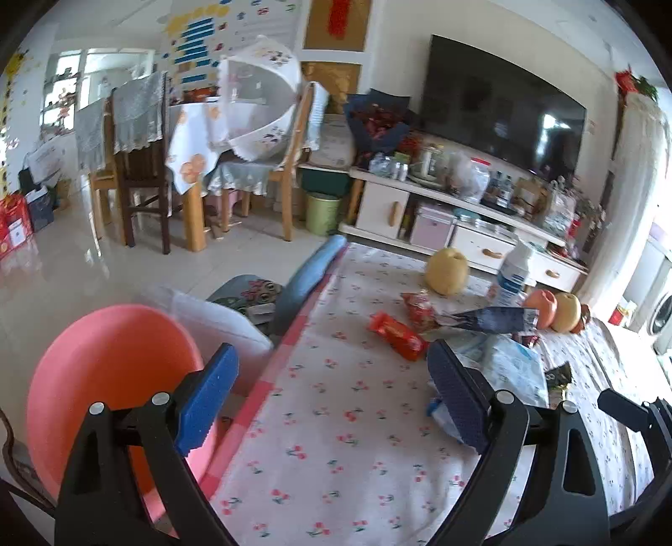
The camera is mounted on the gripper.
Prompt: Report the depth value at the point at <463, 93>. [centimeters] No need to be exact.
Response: Around 111 centimeters.

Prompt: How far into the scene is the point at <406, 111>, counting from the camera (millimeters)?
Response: Around 1249 millimeters.

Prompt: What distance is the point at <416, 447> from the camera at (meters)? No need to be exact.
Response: Around 0.19 meters.

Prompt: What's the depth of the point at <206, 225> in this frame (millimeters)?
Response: Around 1481 millimeters.

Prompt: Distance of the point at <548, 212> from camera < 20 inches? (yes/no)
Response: No.

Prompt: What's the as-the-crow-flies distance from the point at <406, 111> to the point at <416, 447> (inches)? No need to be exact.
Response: Around 62 inches.

